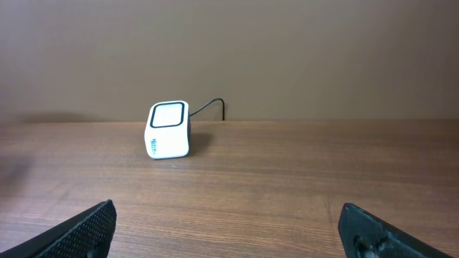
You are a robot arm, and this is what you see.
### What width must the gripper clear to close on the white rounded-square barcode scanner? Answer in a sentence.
The white rounded-square barcode scanner is roughly 9.2 cm across.

